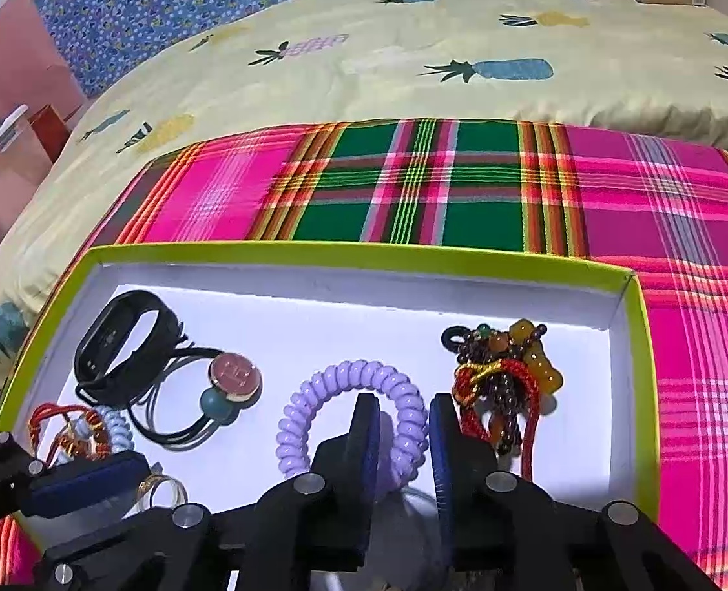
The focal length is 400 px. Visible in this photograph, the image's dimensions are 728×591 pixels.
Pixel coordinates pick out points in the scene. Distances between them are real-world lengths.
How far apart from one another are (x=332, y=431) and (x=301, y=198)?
0.135m

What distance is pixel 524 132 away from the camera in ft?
0.689

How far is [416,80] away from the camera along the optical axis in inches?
17.51

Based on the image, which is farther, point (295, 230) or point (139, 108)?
point (139, 108)

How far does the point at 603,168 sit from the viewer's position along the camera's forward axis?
179mm

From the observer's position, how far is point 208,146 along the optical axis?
29.4cm

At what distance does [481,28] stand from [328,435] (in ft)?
2.311

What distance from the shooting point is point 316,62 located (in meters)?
0.580

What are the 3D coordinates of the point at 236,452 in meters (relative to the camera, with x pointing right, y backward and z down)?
(-0.049, -0.137, 0.059)

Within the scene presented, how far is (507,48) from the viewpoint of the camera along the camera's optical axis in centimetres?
48.1

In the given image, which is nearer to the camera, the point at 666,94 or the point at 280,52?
the point at 666,94

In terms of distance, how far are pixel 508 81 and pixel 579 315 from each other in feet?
1.293

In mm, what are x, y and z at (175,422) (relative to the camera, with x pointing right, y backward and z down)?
(-82, -150, 53)

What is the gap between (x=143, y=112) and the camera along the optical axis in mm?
688

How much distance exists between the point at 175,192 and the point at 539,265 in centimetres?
25.5

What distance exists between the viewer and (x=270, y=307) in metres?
0.173

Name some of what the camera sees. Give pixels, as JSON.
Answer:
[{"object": "black smart band", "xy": [122, 345]}, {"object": "purple coil bracelet", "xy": [354, 374]}, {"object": "dark bead bracelet", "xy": [500, 383]}]
